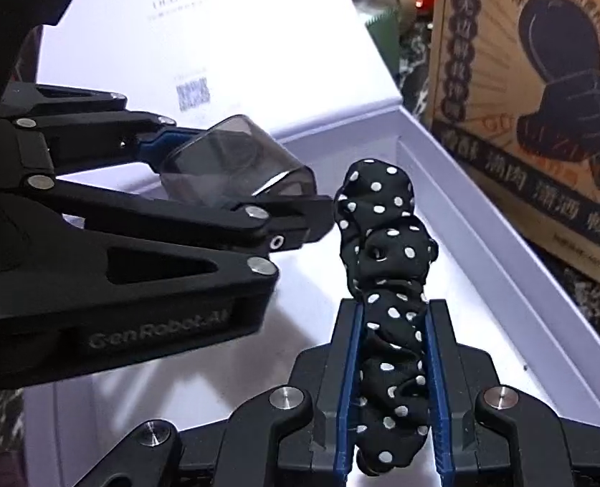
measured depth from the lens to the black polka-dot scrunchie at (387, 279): 11.6 cm
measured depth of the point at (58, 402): 18.0 cm
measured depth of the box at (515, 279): 17.1 cm
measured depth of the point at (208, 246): 11.5 cm
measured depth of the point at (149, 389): 21.3 cm
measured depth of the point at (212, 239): 11.5 cm
